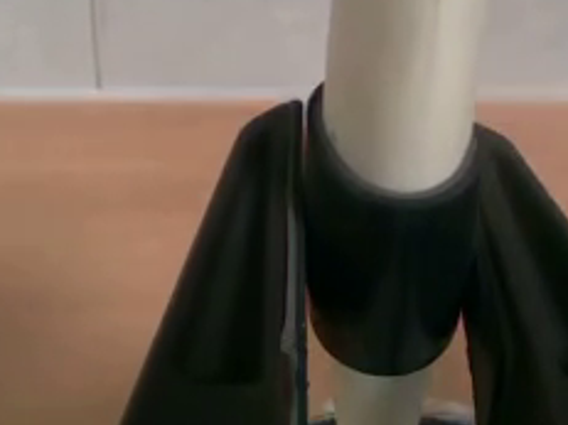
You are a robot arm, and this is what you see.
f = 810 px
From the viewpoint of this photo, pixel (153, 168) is 0.610m away.
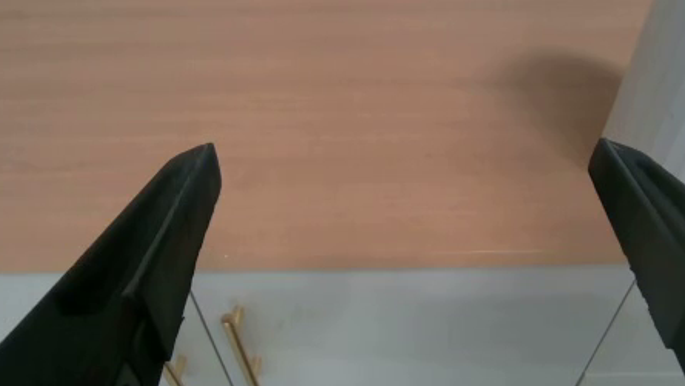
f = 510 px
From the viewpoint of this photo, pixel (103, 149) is 0.510m away.
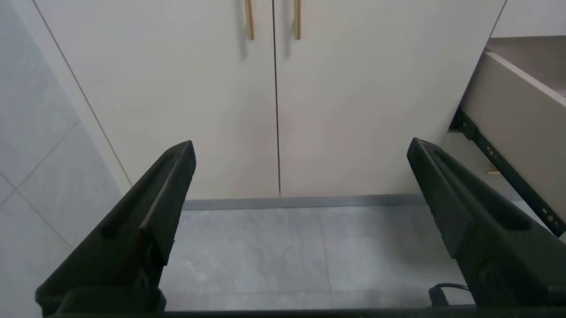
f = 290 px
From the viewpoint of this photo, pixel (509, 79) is 0.537m away.
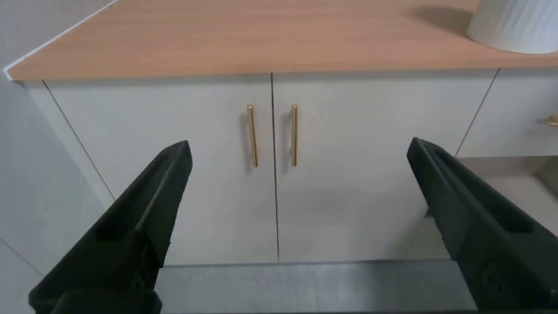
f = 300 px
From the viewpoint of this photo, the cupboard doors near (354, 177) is 0.714m away.
